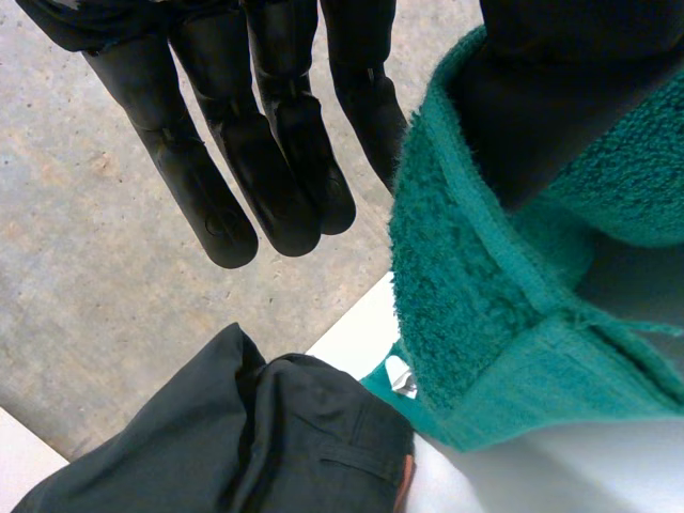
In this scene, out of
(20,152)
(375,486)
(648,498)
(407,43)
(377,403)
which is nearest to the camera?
(648,498)

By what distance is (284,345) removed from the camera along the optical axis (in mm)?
664

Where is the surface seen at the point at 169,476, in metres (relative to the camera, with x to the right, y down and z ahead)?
(-0.110, 0.137, 0.264)

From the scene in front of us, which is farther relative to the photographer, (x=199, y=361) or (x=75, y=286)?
(x=75, y=286)

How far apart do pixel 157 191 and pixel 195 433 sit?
0.425 m

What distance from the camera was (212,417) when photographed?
0.290 m

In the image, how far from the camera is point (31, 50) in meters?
0.558

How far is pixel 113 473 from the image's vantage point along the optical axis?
0.902ft

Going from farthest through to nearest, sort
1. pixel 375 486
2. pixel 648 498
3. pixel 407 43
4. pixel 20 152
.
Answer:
1. pixel 407 43
2. pixel 20 152
3. pixel 375 486
4. pixel 648 498

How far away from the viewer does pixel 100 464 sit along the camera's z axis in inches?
11.10

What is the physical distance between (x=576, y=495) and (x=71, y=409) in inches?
25.36

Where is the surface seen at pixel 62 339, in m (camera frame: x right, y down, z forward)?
(-0.395, 0.112, 0.586)

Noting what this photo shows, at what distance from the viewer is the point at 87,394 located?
23.50 inches

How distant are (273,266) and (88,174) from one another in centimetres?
28.9

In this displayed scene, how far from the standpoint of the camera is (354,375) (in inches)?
18.47

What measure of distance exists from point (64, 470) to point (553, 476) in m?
0.320

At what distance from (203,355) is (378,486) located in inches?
6.27

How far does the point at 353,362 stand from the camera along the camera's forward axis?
499 mm

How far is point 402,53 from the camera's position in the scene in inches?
27.13

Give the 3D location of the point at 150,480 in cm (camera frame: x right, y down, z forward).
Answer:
(-12.3, 14.0, 26.4)

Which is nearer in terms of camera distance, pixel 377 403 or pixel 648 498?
pixel 648 498

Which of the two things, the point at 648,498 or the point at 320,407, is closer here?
the point at 648,498

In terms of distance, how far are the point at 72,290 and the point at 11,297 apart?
0.075 m
